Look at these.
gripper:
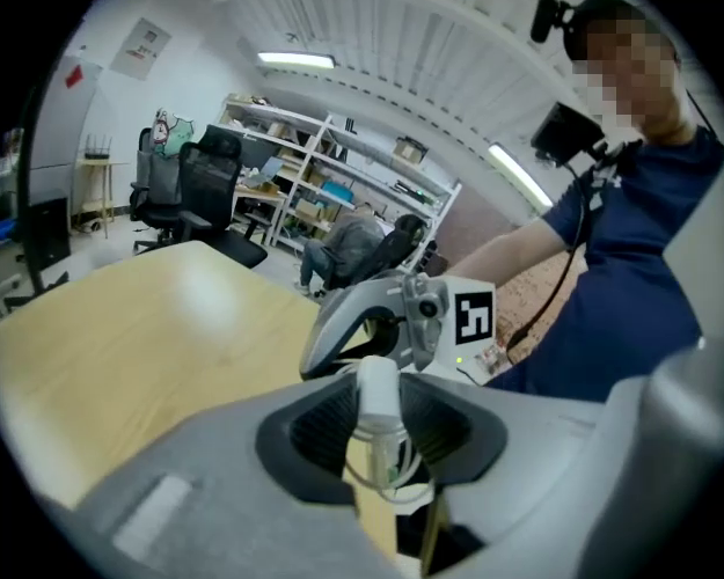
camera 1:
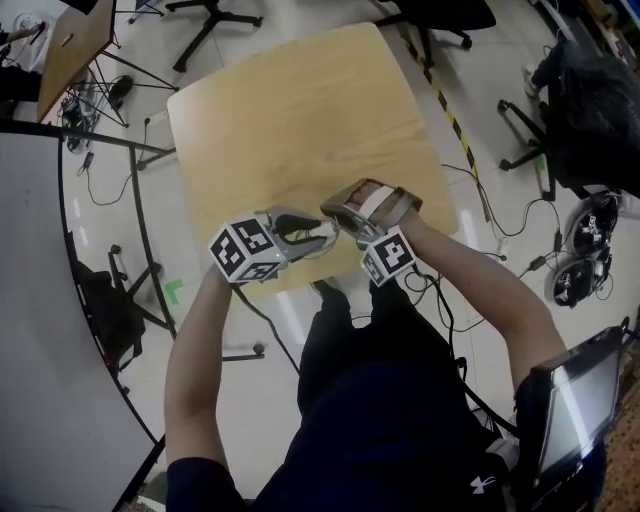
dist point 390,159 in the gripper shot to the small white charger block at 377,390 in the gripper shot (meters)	2.55
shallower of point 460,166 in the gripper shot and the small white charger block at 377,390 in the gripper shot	small white charger block at 377,390 in the gripper shot
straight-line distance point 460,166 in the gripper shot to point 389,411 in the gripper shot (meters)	3.29
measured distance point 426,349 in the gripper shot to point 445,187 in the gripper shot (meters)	2.48
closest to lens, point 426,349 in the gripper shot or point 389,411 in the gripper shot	point 389,411 in the gripper shot
